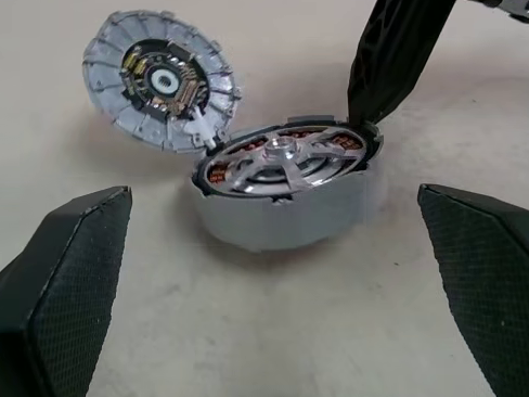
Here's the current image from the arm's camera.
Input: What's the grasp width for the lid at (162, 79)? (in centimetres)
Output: 8.0 centimetres
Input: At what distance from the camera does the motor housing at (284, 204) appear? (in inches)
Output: 6.6 inches
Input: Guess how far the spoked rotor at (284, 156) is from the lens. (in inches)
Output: 7.7 inches
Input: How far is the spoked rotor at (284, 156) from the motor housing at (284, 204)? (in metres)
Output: 0.034 metres
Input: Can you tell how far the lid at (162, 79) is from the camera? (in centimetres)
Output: 22.4 centimetres
